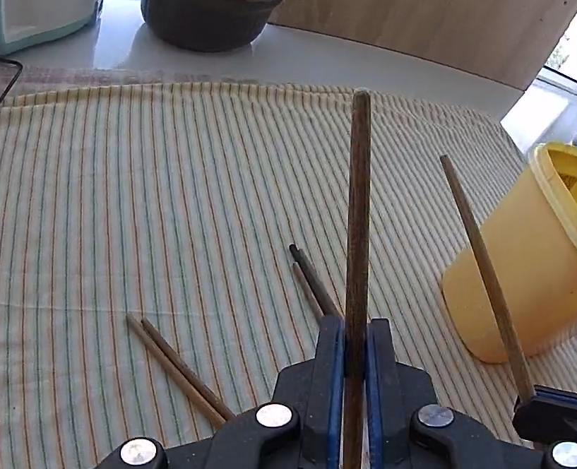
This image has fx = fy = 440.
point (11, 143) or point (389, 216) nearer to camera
point (11, 143)
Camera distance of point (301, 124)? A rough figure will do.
~41 centimetres
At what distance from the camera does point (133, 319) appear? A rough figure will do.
~24 centimetres
